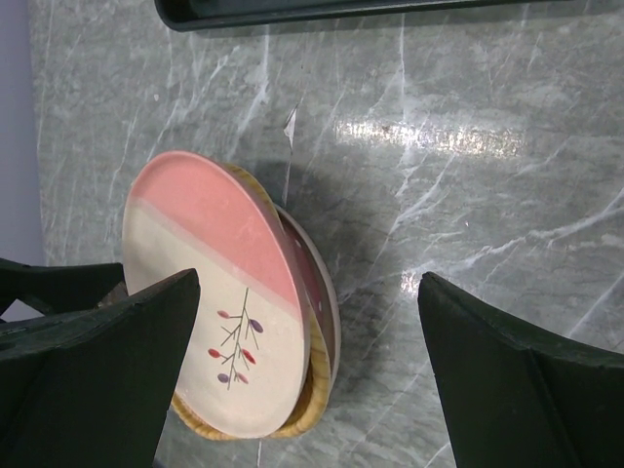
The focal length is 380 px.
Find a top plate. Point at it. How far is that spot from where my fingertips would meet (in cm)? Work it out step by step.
Where the fingertips would meet: pixel (305, 279), depth ≈ 14.9 cm
Top plate: pixel (191, 216), depth ≈ 26.7 cm
Forward = object depth - fingertip depth = 26.7 - 14.9 = 11.8 cm
Right of the fingertips ≈ -8.4 cm
Down from the fingertips ≈ -2.9 cm
Distance = √(forward² + right² + down²) = √(11.8² + (-8.4)² + (-2.9)²) = 14.8 cm
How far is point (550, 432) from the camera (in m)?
0.064
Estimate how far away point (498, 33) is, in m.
0.191
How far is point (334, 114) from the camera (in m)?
0.255
